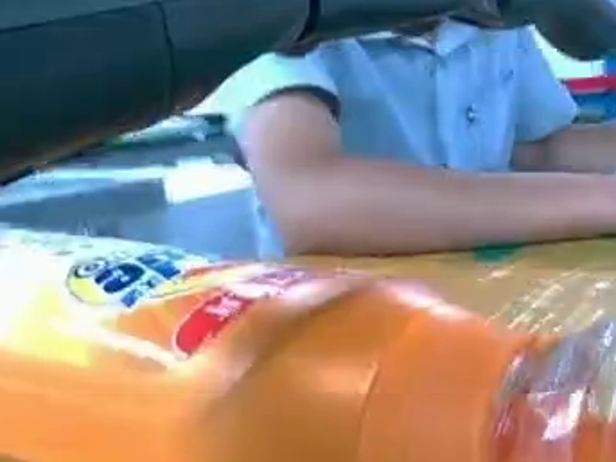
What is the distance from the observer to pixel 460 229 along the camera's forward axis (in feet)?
1.820

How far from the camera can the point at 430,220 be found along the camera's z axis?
559 millimetres

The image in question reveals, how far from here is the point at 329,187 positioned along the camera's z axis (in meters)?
0.586

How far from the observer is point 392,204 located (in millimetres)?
566
